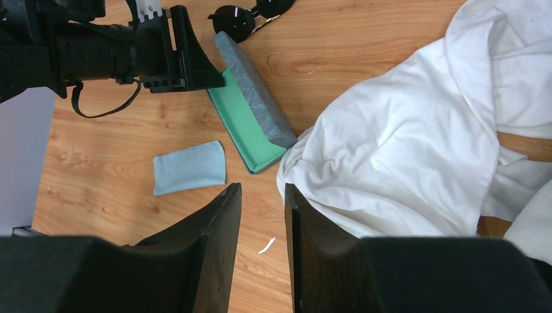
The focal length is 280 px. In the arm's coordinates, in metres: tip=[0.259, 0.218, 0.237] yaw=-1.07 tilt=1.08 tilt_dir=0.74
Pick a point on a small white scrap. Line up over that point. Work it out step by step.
Small white scrap: at (273, 239)
Where the gripper would land: (332, 196)
Error right in the image ≈ -0.093 m
Error up in the image ≈ -0.057 m
Image right, in the arm's axes = (cos(yaw), sin(yaw)) = (cos(-1.07), sin(-1.07)) = (0.480, -0.877)
Image up, in the arm's axes = (-sin(yaw), cos(yaw)) = (0.877, 0.480)
Move = error right × image right + error up × image up = -0.093 × (0.480, -0.877) + (-0.057) × (0.877, 0.480) = (-0.095, 0.054) m
Target = tip + move = (0.259, 0.218) + (-0.095, 0.054) = (0.164, 0.272) m
Distance to move = √((-0.095)² + 0.054²) = 0.109 m
Already lined up (within 0.02 m)? 0.109 ≥ 0.02, so no
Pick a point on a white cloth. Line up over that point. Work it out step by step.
White cloth: at (390, 165)
Where the gripper would land: (332, 196)
Error right in the image ≈ 0.059 m
Error up in the image ≈ 0.034 m
Image right, in the arm's axes = (cos(yaw), sin(yaw)) = (cos(-1.07), sin(-1.07)) = (0.480, -0.877)
Image up, in the arm's axes = (-sin(yaw), cos(yaw)) = (0.877, 0.480)
Move = error right × image right + error up × image up = 0.059 × (0.480, -0.877) + 0.034 × (0.877, 0.480) = (0.058, -0.035) m
Target = tip + move = (0.259, 0.218) + (0.058, -0.035) = (0.317, 0.183) m
Distance to move = √(0.058² + (-0.035)²) = 0.068 m
Already lined up (within 0.02 m)? 0.068 ≥ 0.02, so no
